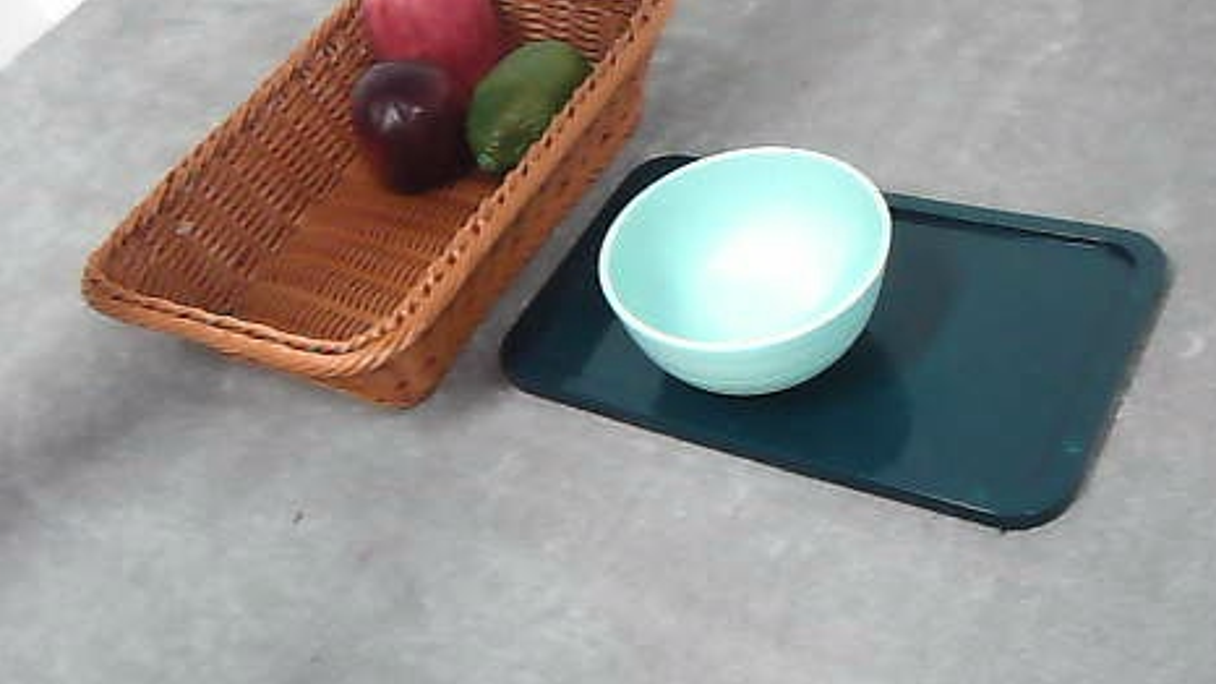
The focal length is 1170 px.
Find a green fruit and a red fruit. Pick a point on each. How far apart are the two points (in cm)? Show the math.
Green fruit: at (523, 100), depth: about 57.4 cm
Red fruit: at (434, 11), depth: about 61.0 cm
Offset in the image plane: about 7.7 cm
Depth offset = 61.0 - 57.4 = 3.6 cm
Straight-line distance = sqrt(offset in the image plane^2 + depth offset^2) = sqrt(7.7^2 + 3.6^2) = 8.5 cm
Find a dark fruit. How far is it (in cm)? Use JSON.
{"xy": [410, 121], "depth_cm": 57.9}
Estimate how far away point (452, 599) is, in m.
0.475
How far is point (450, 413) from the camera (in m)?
0.538
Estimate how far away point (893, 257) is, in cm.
53.8
